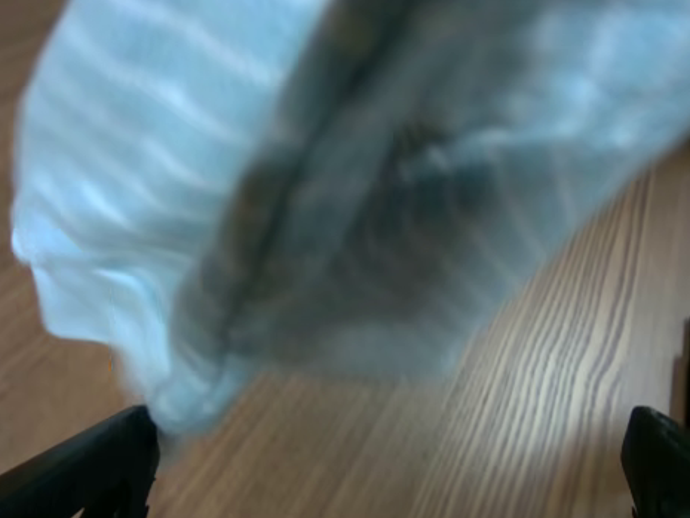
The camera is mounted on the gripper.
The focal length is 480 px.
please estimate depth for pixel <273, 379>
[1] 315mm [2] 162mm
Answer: 1
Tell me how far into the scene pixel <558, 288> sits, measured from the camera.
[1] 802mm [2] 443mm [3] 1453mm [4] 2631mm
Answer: 2
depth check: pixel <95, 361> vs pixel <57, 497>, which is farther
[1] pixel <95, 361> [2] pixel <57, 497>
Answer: 1
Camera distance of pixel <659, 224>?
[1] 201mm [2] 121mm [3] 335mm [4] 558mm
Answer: 4
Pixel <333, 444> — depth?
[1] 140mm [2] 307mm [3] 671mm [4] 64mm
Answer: 2
